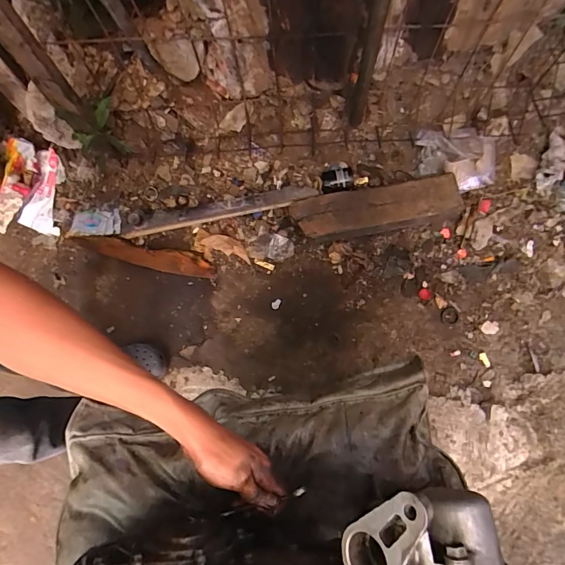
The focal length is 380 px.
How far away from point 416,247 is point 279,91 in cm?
56.2

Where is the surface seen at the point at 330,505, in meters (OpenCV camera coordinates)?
(0.058, 0.268, 0.461)

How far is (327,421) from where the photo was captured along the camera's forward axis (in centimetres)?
49.2

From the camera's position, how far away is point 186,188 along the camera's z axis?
3.599ft

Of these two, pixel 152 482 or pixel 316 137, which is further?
pixel 316 137

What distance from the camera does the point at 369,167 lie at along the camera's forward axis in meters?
1.10

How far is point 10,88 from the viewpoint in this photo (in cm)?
97.5

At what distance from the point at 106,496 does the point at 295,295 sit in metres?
0.70

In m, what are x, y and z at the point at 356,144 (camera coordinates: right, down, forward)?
(0.209, -0.388, 1.079)

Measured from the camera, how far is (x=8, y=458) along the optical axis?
602 mm

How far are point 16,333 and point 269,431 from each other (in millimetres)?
304

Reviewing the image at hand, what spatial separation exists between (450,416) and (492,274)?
411 mm

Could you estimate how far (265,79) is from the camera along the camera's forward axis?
37.07 inches

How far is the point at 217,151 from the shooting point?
108.5 cm

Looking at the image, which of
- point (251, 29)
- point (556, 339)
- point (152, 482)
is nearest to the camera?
point (152, 482)

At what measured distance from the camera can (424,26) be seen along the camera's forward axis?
784mm

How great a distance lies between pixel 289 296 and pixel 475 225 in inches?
21.92

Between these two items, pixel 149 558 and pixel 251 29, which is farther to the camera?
pixel 251 29

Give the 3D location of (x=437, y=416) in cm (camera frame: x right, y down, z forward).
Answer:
(41.5, 35.9, 102.8)

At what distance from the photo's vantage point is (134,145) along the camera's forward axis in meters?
1.05

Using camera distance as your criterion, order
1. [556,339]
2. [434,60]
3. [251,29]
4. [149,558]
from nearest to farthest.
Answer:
[149,558] < [251,29] < [434,60] < [556,339]

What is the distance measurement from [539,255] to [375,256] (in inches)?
17.91

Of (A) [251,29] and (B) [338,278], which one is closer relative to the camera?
(A) [251,29]
